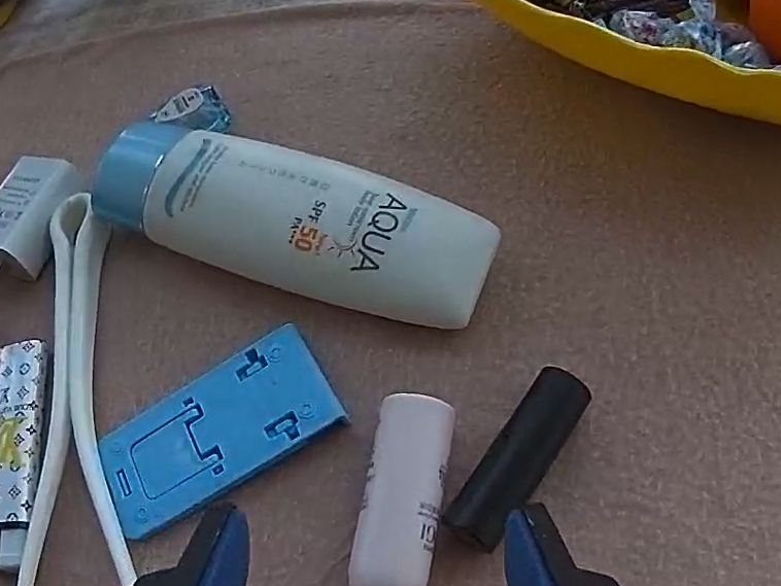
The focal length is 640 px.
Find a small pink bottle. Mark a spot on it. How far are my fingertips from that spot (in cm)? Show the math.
Where the fingertips would meet: pixel (380, 531), depth: about 12.9 cm
Small pink bottle: pixel (401, 515), depth: about 15.3 cm
Ahead = object depth - fingertip depth = 15.3 - 12.9 = 2.4 cm
Right of the fingertips: about 0.5 cm
Down from the fingertips: about 0.3 cm
Straight-line distance = sqrt(ahead^2 + right^2 + down^2) = sqrt(2.4^2 + 0.5^2 + 0.3^2) = 2.5 cm
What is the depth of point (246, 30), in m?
0.282
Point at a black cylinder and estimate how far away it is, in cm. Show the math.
Pixel: (515, 456)
Edges: (491, 442), (543, 478)
Size in the image = sqrt((543 - 491)^2 + (478 - 442)^2) = 63 px
Real size: about 1.7 cm
Distance from the camera = focal length * real size / size in the image = 640 * 1.7 / 63 = 17.3 cm
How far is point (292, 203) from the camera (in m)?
0.190
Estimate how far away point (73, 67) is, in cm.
29.5
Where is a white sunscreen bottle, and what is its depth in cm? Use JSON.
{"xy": [309, 226], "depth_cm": 18.8}
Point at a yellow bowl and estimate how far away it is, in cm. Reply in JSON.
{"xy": [680, 72], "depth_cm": 17.1}
